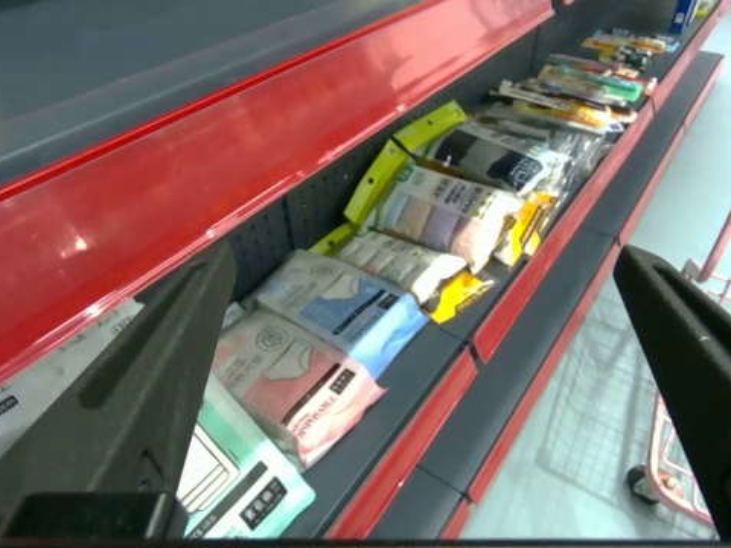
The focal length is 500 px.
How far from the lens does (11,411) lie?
0.49 meters

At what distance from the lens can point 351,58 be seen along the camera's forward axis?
213 mm

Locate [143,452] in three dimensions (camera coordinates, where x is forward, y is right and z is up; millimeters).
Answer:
(84, -36, -30)

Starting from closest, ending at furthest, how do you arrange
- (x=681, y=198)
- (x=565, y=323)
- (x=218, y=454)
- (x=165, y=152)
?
(x=165, y=152)
(x=218, y=454)
(x=565, y=323)
(x=681, y=198)

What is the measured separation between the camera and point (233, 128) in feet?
0.58

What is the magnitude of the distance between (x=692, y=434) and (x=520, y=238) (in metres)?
0.66

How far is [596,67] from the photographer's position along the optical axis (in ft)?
4.11

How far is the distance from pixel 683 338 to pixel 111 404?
4.19 inches

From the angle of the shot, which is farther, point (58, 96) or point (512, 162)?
point (512, 162)

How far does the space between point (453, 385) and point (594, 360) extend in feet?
2.56

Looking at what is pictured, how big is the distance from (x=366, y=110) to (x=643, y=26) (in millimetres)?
1605

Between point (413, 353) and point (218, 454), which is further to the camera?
point (413, 353)

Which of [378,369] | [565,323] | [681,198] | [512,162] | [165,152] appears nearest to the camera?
[165,152]

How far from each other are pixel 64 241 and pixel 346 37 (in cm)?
13.4

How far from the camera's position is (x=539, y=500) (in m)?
1.00

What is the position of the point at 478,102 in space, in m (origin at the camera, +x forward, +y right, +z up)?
(1.066, 0.246, 0.366)

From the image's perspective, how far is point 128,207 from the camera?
157 millimetres

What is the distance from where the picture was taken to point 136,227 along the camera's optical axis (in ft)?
0.52

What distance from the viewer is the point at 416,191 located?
2.494 ft

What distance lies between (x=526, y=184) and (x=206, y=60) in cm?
61.7

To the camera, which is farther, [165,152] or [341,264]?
[341,264]

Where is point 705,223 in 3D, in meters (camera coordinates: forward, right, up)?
(1.666, 1.177, 0.176)

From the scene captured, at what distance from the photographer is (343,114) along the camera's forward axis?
0.698 feet
